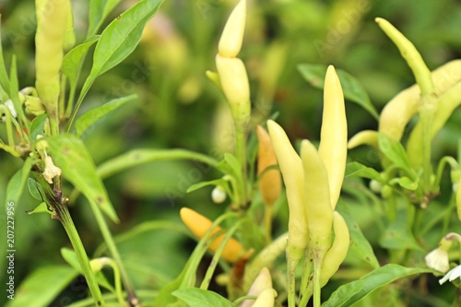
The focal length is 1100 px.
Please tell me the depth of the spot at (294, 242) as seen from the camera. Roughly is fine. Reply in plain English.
402 mm or so.
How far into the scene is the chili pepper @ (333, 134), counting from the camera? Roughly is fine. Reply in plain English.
I'd say 398 mm.
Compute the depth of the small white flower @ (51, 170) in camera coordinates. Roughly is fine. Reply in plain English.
Somewhere near 384 mm.
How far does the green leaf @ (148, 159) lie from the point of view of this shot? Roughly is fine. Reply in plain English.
That's 501 mm.
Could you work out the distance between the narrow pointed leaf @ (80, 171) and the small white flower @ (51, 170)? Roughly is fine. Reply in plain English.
I'd say 23 mm.
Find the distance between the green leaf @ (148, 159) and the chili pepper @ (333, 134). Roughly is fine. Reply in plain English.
Roughly 128 mm.
